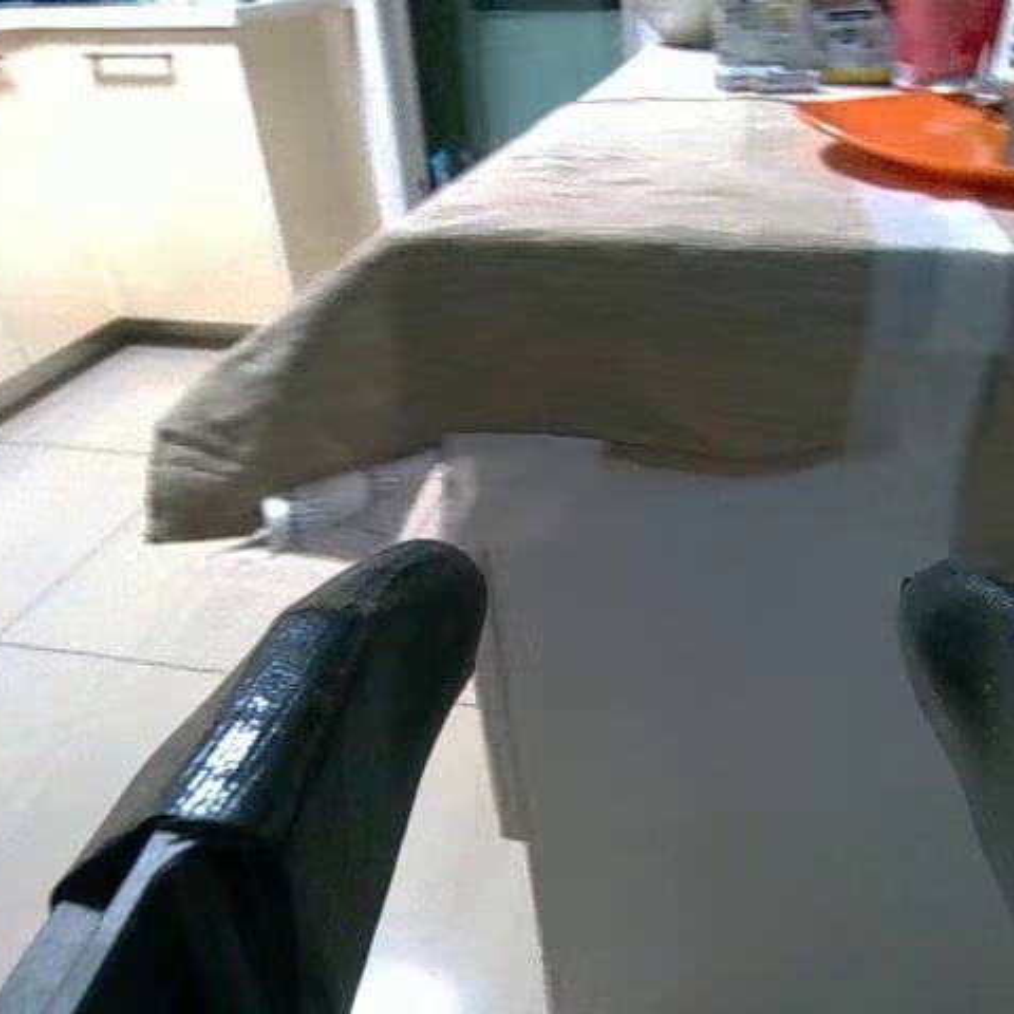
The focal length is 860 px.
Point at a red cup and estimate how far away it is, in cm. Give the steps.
Position in the image: (941, 32)
Edge pixels: (896, 43), (989, 43)
Apparent size = 989 - 896 = 93 px
Actual size ≈ 6.2 cm
Depth = focal length · actual size / apparent size = 860 · 6.2 / 93 = 57.3 cm
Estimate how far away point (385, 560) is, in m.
0.092
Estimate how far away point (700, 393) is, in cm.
32.6
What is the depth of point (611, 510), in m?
0.378
